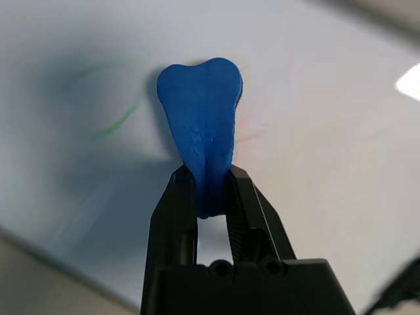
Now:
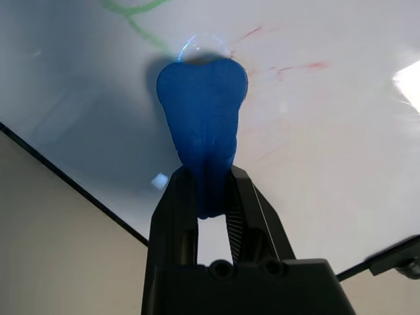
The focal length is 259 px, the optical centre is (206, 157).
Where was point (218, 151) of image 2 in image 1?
moved
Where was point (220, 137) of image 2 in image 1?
moved
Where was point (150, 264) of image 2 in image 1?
on the gripper
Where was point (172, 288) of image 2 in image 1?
on the gripper
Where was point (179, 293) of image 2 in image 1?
on the gripper
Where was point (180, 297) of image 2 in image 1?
on the gripper
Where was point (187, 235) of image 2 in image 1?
on the gripper
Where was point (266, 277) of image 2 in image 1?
on the gripper
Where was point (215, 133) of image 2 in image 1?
moved
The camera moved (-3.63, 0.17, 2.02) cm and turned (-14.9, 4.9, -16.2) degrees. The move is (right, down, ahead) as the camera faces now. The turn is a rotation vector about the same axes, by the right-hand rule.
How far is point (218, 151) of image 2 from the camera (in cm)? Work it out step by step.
Same point in image 1: it moved, so can't triangulate
Depth by eye ~ 11.8 cm
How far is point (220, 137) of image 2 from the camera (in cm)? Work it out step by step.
Same point in image 1: it moved, so can't triangulate
Depth by eye ~ 11.7 cm
